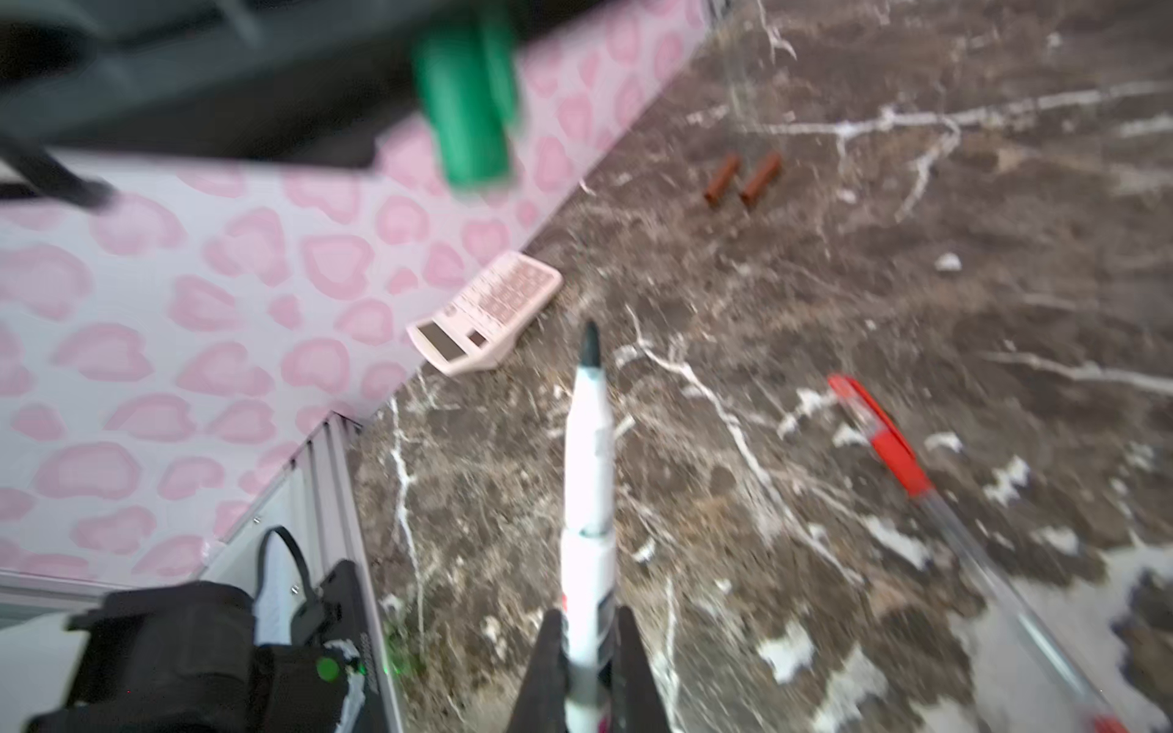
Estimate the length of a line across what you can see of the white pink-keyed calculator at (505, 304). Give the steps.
Physical size ≈ 14.3 cm
Opposite edges: (431, 363), (552, 268)
Apparent size = √((552 − 431)² + (363 − 268)²) = 154 px
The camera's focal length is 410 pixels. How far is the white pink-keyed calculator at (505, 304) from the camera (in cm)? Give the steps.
Distance = focal length × physical size ÷ apparent size = 410 × 14.3 ÷ 154 = 38.1 cm
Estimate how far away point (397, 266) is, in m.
0.503
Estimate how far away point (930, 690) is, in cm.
15.8
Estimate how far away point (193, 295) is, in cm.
40.9
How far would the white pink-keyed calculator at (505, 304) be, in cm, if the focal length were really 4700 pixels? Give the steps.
Distance = focal length × physical size ÷ apparent size = 4700 × 14.3 ÷ 154 = 436.4 cm
